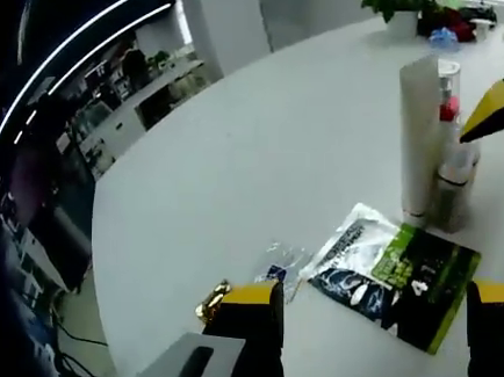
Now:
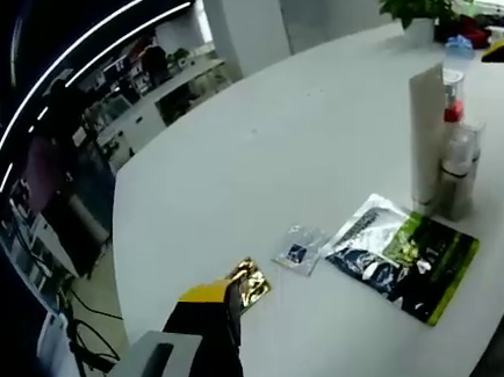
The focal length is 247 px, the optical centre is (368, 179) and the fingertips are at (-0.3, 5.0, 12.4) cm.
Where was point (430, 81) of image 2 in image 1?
[423, 74]
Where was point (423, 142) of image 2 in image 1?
[415, 145]
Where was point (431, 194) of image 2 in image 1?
[425, 204]
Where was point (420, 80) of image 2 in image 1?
[412, 73]
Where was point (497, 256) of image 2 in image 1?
[498, 270]
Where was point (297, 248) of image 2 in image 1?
[276, 270]
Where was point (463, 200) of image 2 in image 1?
[462, 209]
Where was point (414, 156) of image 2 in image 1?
[405, 161]
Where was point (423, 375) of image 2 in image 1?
out of view
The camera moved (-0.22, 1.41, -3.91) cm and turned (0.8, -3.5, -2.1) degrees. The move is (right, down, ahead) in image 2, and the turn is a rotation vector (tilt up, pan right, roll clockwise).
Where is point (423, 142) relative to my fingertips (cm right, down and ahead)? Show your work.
In image 1: (415, 145)
Lens distortion: small
With the camera's turn undone = (415, 145) rotated by (-0.8, 3.5, 2.1) degrees = (432, 150)
Shift in x = 432 - 423 = 9 px, too small to triangulate
Depth by eye ≈ 22.4 cm
Right of the camera = (x - centre x) · depth / focal length = (423 - 368) · 22.4 / 247 = 5.0 cm
Down from the camera = (y - centre y) · depth / focal length = (142 - 179) · 22.4 / 247 = -3.4 cm
From the fingertips = (right, down, depth) - fingertips = (5.0, -3.4, 22.4) - (-0.3, 5.0, 12.4) = (5.3, -8.4, 10.0) cm
Between the fingers? no
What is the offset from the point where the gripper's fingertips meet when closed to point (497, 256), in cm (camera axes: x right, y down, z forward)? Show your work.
In image 1: (498, 270)
Lens distortion: too large to triangulate
Depth by eye ≈ 24.9 cm
Right of the camera ≈ 15.1 cm
Down from the camera ≈ 9.1 cm
From the fingertips = (right, down, depth) - fingertips = (15.1, 9.1, 24.9) - (-0.3, 5.0, 12.4) = (15.4, 4.1, 12.5) cm
Between the fingers? no
